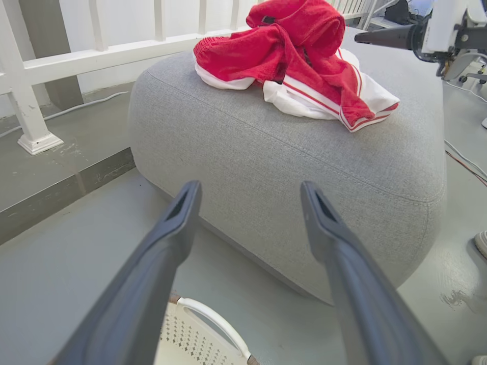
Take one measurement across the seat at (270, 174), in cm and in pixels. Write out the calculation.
Actual span ~ 49.3 cm
Edges: (163, 191), (445, 149)
Span in the image = sqrt((445 - 163)**2 + (191 - 149)**2) = 285 px
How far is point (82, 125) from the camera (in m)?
0.675
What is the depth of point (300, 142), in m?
0.331
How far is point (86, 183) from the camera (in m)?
0.577
